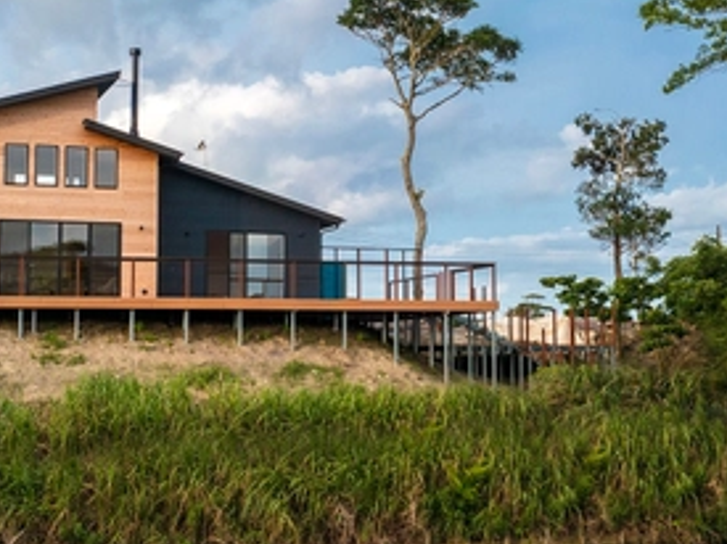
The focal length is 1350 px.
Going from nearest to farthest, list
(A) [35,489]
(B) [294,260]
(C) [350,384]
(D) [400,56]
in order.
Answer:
1. (A) [35,489]
2. (C) [350,384]
3. (B) [294,260]
4. (D) [400,56]

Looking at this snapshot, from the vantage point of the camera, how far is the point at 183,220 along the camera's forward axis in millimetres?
29155

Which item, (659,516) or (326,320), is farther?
(326,320)

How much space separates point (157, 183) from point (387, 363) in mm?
6303

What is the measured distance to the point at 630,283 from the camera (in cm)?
2622

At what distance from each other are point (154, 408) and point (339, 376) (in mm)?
5420

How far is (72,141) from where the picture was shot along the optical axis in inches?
1103

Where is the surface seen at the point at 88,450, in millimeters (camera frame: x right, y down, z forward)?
(-3866, 2497, 19055)

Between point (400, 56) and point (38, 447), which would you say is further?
point (400, 56)

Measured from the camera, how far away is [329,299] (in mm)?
27653

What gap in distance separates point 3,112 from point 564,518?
1481cm

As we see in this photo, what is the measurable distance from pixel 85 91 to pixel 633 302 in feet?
39.5

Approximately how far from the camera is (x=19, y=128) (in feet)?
90.8

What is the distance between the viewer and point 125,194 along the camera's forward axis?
28.1 m

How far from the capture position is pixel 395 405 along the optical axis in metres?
21.2

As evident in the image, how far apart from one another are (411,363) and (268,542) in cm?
982

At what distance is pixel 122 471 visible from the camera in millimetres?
18007

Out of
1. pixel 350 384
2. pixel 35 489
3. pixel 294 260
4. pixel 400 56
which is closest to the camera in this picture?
pixel 35 489

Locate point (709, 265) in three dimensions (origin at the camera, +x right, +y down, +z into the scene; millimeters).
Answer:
(6977, -145, 27288)

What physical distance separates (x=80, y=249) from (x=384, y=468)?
11242 millimetres

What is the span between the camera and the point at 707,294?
82.9 ft

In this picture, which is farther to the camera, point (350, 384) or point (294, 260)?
point (294, 260)

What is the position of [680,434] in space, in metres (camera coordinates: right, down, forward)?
(4.84, 2.47, 20.82)
